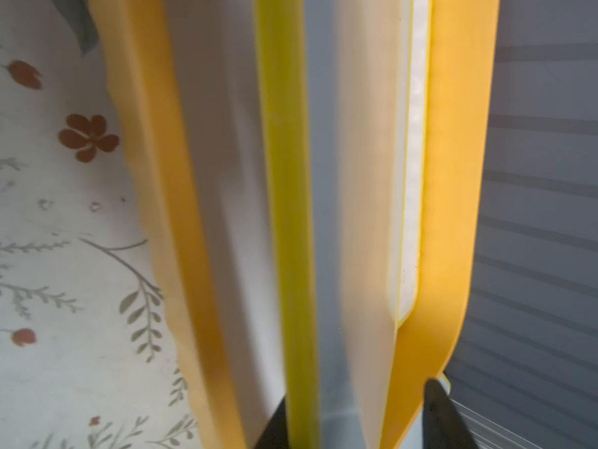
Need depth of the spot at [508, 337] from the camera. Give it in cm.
about 42.3 centimeters
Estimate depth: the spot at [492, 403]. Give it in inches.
about 20.7 inches
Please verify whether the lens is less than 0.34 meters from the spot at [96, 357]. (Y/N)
Y
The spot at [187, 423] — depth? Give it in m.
about 0.197 meters
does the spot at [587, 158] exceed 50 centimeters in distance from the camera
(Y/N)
N
